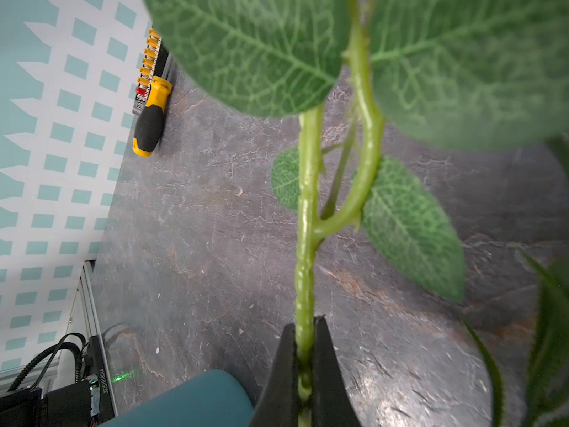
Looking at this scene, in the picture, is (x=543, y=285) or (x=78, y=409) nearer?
(x=543, y=285)

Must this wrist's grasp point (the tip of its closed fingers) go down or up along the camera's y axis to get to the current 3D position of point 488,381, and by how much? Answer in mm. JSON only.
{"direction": "down", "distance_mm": 19}

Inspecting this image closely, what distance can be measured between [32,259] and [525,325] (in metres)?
0.785

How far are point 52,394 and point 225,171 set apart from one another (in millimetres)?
420

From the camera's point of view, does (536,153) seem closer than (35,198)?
Yes

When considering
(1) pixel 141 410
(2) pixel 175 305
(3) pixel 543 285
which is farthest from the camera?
(2) pixel 175 305

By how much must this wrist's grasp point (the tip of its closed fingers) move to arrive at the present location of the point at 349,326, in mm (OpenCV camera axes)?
(33, 15, 46)

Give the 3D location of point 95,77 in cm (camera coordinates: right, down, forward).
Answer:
(-37.1, -25.0, 48.8)

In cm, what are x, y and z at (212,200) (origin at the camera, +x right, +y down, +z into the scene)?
(-7.6, -1.3, 25.8)

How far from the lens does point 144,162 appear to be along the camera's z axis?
0.410m

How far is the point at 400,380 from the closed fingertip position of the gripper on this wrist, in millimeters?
67

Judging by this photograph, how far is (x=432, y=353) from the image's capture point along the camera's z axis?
11.2cm

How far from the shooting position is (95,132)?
0.525 m

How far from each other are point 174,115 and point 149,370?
12.43 inches

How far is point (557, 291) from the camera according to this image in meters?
0.086

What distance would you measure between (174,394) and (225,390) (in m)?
0.034

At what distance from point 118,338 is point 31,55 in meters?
0.469

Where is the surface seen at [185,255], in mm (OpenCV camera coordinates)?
(-113, 45, 285)

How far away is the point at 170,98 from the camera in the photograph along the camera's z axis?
1.186 feet

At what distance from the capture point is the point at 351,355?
140 millimetres

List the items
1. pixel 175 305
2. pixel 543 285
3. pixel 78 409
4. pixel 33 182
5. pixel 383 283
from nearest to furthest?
pixel 543 285
pixel 383 283
pixel 175 305
pixel 78 409
pixel 33 182

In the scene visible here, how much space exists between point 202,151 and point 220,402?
0.735 ft

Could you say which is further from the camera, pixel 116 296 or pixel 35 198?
pixel 35 198

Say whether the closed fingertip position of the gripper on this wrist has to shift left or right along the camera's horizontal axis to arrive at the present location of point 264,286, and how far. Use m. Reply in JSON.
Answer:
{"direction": "left", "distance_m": 0.022}

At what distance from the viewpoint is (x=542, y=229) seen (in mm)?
90

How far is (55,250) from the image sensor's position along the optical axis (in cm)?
56.9

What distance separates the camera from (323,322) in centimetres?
9.3
